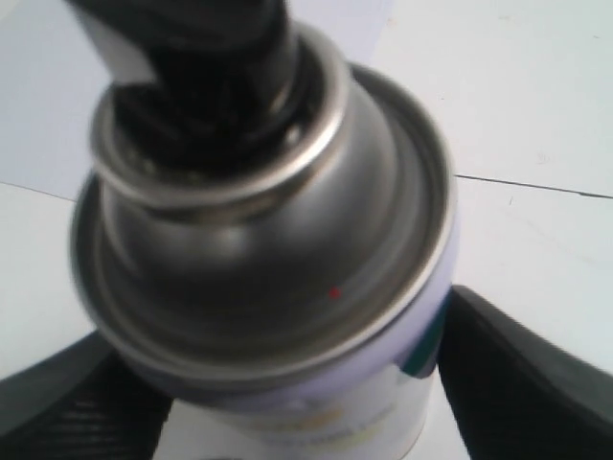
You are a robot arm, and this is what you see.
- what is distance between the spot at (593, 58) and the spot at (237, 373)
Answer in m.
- 0.255 m
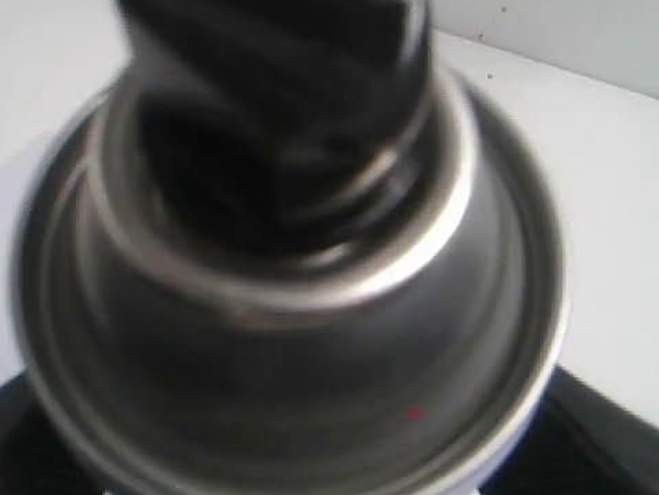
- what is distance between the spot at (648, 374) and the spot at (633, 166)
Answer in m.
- 0.148 m
